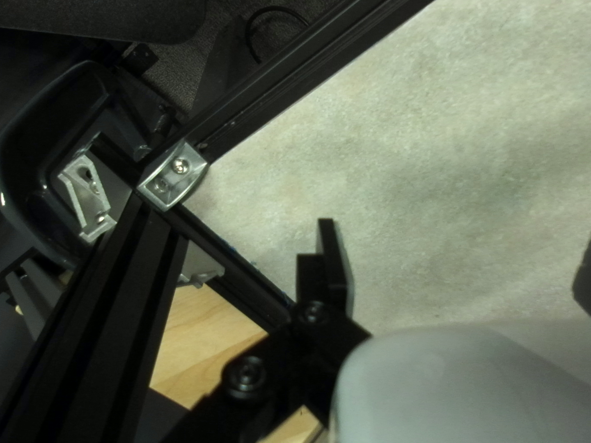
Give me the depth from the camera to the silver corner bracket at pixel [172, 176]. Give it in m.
About 0.224 meters from the camera.

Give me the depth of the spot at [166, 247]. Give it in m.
About 0.217 meters from the camera.

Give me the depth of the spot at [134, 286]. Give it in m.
About 0.184 meters from the camera.

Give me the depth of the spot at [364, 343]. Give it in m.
About 0.082 meters from the camera.

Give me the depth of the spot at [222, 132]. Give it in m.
About 0.221 meters from the camera.

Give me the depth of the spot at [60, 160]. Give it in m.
About 0.243 meters from the camera.

